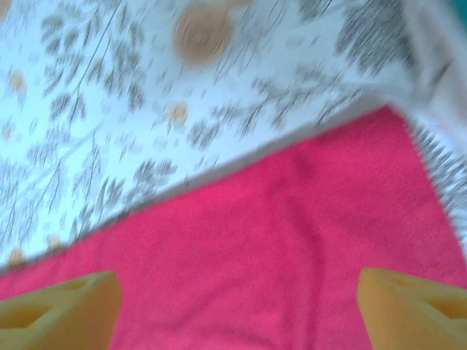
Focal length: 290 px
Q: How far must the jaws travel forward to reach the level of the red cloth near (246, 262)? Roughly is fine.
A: Roughly 7 cm ahead of the tips.
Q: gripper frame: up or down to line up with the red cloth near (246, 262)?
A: You'd move down.
